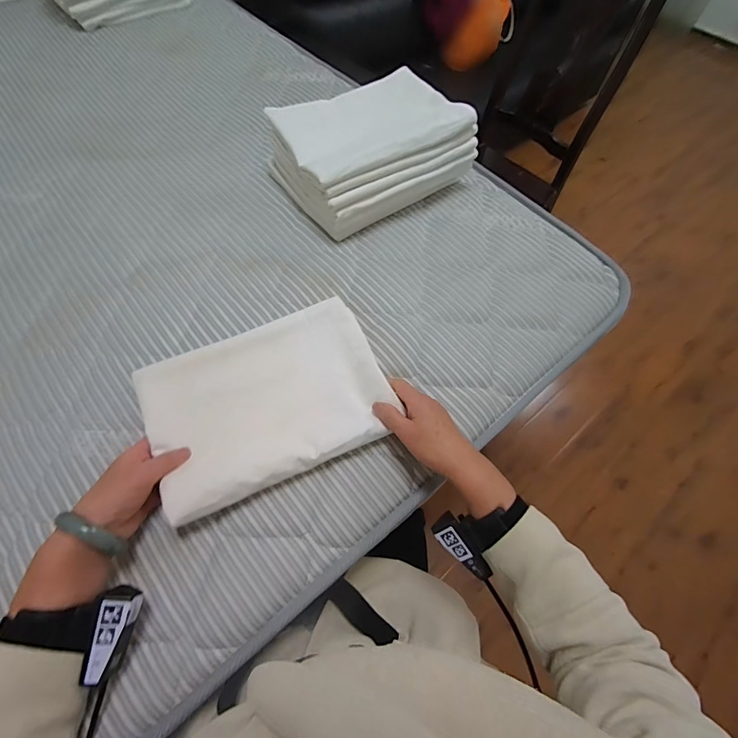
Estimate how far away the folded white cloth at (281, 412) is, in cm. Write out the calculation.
Endpoints: (150, 450), (375, 355)
Real span ~ 29.7 cm
Apparent span = sqrt((375 - 150)**2 + (450 - 355)**2) = 244 px
Focal length ~ 380 px
Distance = focal length * real span / apparent span = 380 * 29.7 / 244 = 46.3 cm
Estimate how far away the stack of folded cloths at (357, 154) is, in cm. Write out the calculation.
Endpoints: (271, 174), (477, 115)
Real span ~ 36.4 cm
Apparent span = sqrt((477 - 271)**2 + (174 - 115)**2) = 214 px
Distance = focal length * real span / apparent span = 380 * 36.4 / 214 = 64.6 cm
